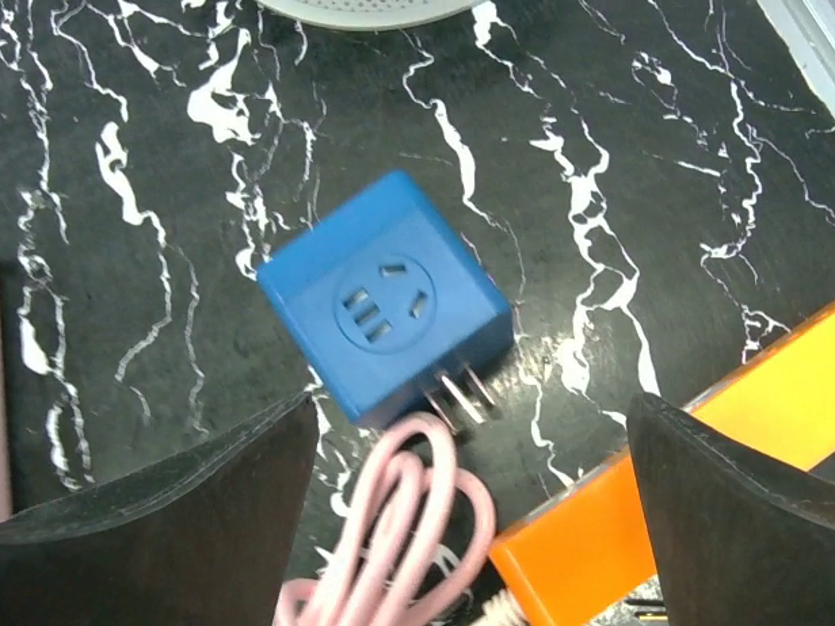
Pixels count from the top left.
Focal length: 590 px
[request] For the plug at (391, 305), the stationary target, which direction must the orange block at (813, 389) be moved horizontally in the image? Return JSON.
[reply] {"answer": "left"}
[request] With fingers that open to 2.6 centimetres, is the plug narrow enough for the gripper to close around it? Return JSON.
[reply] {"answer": false}
